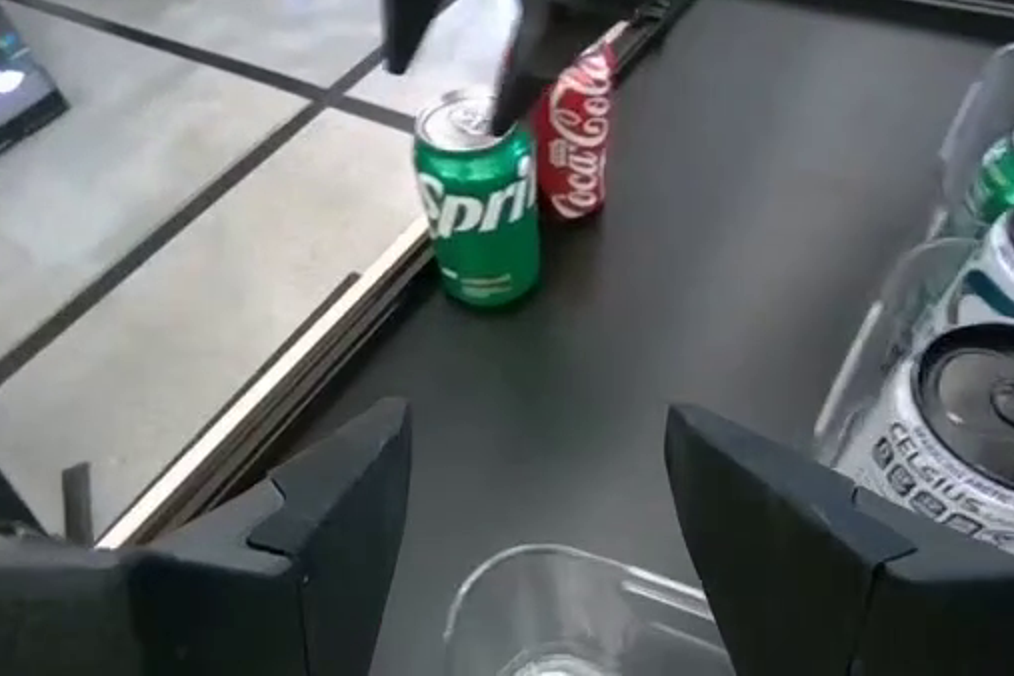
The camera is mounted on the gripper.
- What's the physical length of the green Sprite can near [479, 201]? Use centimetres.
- 13.5cm
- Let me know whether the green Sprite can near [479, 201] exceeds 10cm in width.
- nope
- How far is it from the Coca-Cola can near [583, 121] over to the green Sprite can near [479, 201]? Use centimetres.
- 10.1cm
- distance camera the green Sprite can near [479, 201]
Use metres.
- 0.356m
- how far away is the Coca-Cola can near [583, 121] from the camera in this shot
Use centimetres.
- 40.6cm
